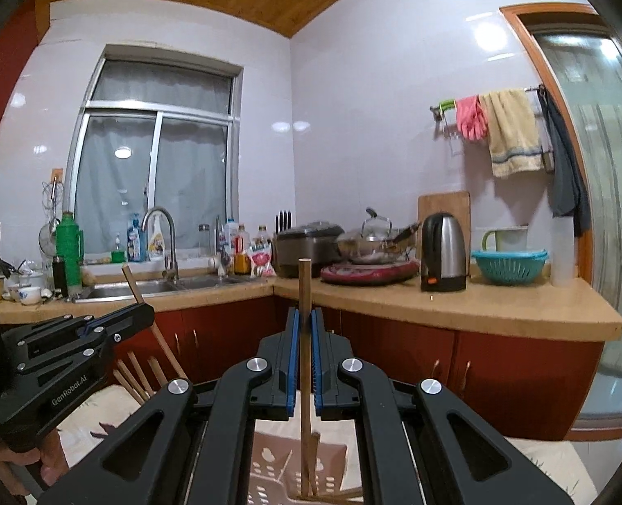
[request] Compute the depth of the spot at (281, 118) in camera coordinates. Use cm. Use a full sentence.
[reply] The z-distance from the camera to the spot at (281, 118) is 173.8 centimetres.
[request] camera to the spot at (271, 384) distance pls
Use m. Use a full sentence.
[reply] The spot at (271, 384) has a depth from the camera of 0.074 metres.
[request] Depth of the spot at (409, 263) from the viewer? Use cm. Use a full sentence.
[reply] Seen from the camera, the spot at (409, 263) lies at a depth of 93.4 centimetres.
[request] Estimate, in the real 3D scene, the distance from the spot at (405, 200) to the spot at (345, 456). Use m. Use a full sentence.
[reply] As the crow flies, the spot at (405, 200) to the spot at (345, 456) is 1.154 metres.
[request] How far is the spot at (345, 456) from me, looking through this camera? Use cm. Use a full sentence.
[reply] The estimated depth of the spot at (345, 456) from the camera is 18.8 centimetres.
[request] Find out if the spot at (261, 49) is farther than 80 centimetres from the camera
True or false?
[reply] True
